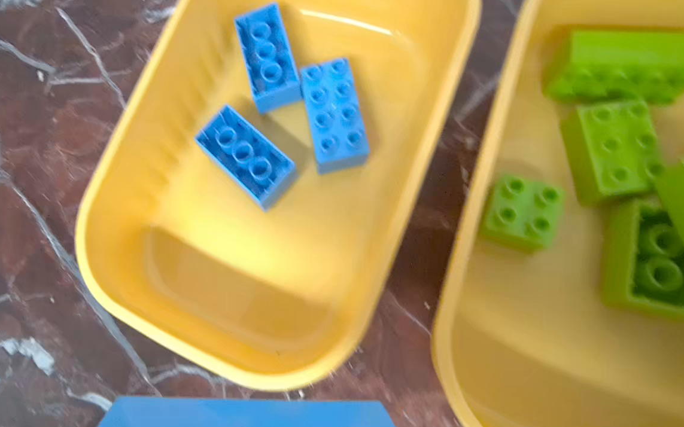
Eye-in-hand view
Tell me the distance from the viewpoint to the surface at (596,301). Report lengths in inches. Roughly 10.1 in from the viewpoint.
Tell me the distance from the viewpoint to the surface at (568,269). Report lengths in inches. Roughly 10.3 in from the viewpoint.
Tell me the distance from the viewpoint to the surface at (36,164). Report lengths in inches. Roughly 10.8 in from the viewpoint.
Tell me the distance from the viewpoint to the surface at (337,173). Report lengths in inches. Roughly 10.7 in from the viewpoint.
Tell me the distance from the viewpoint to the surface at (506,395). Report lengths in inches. Roughly 9.5 in from the viewpoint.
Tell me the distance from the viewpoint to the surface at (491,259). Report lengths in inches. Roughly 10.3 in from the viewpoint.
